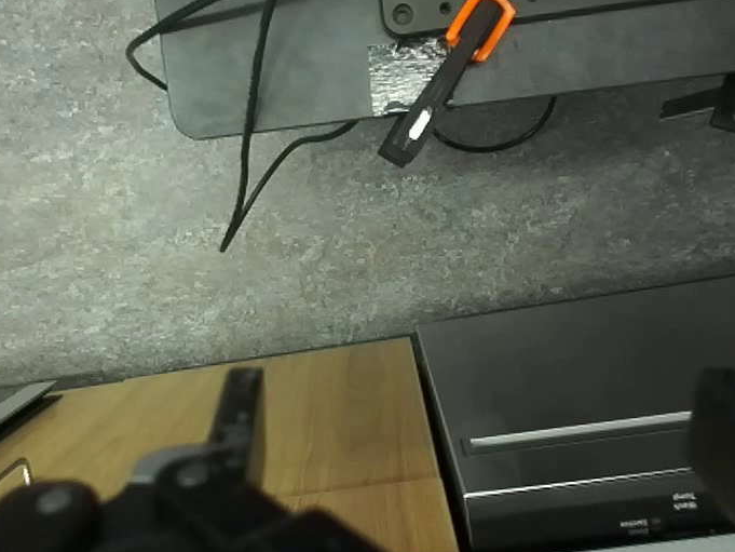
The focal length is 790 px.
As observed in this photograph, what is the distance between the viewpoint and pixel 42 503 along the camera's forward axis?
102 millimetres

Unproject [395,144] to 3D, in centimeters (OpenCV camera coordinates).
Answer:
(1.6, -7.8, 47.2)

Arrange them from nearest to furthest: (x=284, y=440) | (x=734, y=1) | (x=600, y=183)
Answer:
(x=734, y=1), (x=284, y=440), (x=600, y=183)

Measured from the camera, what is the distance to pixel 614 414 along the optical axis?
0.638 m

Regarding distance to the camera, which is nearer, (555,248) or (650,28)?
(650,28)

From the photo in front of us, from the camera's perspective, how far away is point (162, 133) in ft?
4.277

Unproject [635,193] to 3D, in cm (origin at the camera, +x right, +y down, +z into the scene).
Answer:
(41.9, -12.8, 127.9)

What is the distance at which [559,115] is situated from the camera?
1267 millimetres

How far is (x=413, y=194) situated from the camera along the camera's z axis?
129.4 cm

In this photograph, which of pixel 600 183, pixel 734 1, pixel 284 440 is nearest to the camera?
pixel 734 1

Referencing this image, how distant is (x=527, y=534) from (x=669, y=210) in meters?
0.893

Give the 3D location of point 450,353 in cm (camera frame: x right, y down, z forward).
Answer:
(9.8, 9.3, 94.6)

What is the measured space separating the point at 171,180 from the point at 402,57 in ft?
2.909

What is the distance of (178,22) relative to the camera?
1.634ft

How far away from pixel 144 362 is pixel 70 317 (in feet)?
0.495

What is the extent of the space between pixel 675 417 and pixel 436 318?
0.718m

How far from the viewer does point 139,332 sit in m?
1.345

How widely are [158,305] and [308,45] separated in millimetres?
917

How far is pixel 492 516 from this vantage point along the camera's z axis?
51.7 centimetres

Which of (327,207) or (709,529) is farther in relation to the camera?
(327,207)

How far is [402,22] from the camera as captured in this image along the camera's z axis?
48.9 cm

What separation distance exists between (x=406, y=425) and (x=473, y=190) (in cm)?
57.7

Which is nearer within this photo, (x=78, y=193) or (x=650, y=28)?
(x=650, y=28)
